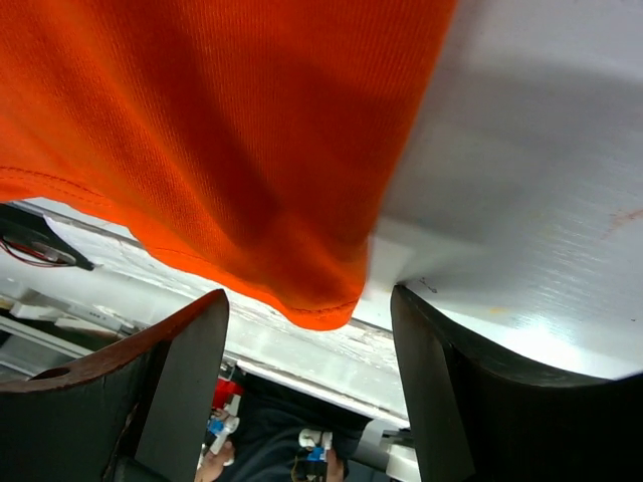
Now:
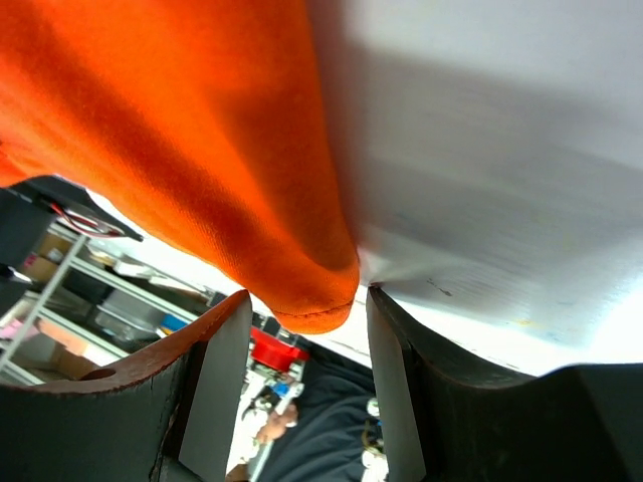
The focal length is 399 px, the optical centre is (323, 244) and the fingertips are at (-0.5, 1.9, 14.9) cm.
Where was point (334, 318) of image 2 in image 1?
[342, 316]
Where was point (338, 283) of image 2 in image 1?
[351, 277]
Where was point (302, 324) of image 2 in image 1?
[315, 320]
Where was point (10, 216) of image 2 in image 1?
out of view
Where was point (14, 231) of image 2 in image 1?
out of view
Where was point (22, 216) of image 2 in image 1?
out of view
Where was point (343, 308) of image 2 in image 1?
[351, 305]
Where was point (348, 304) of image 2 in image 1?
[355, 302]
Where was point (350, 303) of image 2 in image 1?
[356, 301]
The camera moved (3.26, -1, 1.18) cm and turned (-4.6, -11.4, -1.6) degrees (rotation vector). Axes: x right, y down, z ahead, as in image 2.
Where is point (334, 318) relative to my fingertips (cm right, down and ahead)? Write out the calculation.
Same point in image 1: (342, 316)
Lens distortion: small
Without the rotation = (342, 316) rotated by (4.6, 11.4, 1.6) degrees = (421, 286)
Disparity in x = 421 − 334 = 87 px
Pixels from centre = 421 − 323 = 98 px
Depth = (focal length × move right − pixels from centre × move ahead) ÷ disparity = (399 × 3.26 − 98 × 1.18) ÷ 87 = (1300.74 − 115.64) ÷ 87 = 1185.1 ÷ 87 = 13.6 cm
Right of the camera = (x − centre x) × depth ÷ focal length = (334 − 323) × 13.6 ÷ 399 = 0.4 cm
Down from the camera = (y − centre y) × depth ÷ focal length = (318 − 244) × 13.6 ÷ 399 = 2.5 cm
Offset = (right, down, depth) − fingertips = (0.4, 2.5, 13.6) − (-0.5, 1.9, 14.9) = (0.9, 0.6, -1.3) cm
Between the fingers? yes
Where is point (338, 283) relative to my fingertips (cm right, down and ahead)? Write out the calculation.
Same point in image 1: (351, 277)
Lens distortion: small
Without the rotation = (351, 277) rotated by (4.6, 11.4, 1.6) degrees = (432, 247)
Disparity in x = 432 − 338 = 94 px
Pixels from centre = 432 − 323 = 109 px
Depth = (focal length × move right − pixels from centre × move ahead) ÷ disparity = (399 × 3.26 − 109 × 1.18) ÷ 94 = (1300.74 − 128.62) ÷ 94 = 1172.12 ÷ 94 = 12.5 cm
Right of the camera = (x − centre x) × depth ÷ focal length = (338 − 323) × 12.5 ÷ 399 = 0.5 cm
Down from the camera = (y − centre y) × depth ÷ focal length = (283 − 244) × 12.5 ÷ 399 = 1.2 cm
Offset = (right, down, depth) − fingertips = (0.5, 1.2, 12.5) − (-0.5, 1.9, 14.9) = (1.0, -0.7, -2.4) cm
Between the fingers? no
